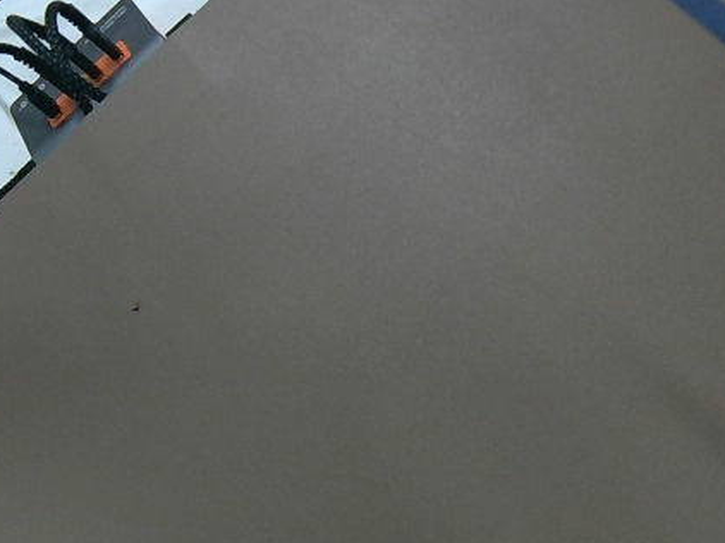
Would you say pixel (241,189) is behind pixel (670,531), depth-wise, from the camera's view? Reply YES or NO.

YES

Distance, pixel (363,420) to pixel (241,189)? Tell me briefly.

It comes to 9.8 cm.

How far is pixel (109,375) from where the picture was taken? Tell me briefly.

That's 29.4 cm.

What's the range from the camera to pixel (631,183)? Tell me briefly.

Roughly 26.5 cm.

How far away does pixel (122,361) sit from the point where this was shot? Tell me briefly.

Somewhere near 29.4 cm.

Please estimate how far pixel (670,531) lies from pixel (540,124). Tell me briefly.

roughly 13.5 cm

